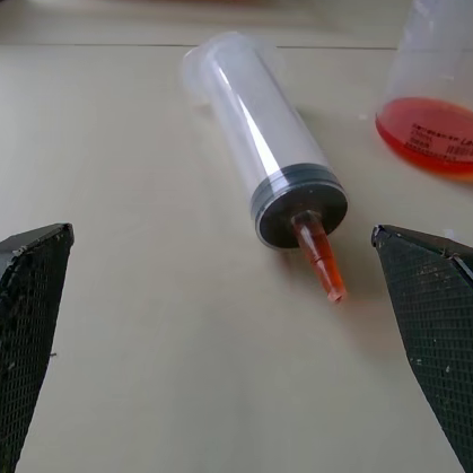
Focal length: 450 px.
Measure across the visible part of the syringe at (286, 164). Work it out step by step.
True size ≈ 3.4 cm
Edges: (245, 185), (319, 148)
Size in the image = √((319 − 245)² + (185 − 148)²) = 83 px
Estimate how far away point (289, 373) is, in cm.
13.1
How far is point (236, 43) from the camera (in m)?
0.242
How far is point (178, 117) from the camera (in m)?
0.240
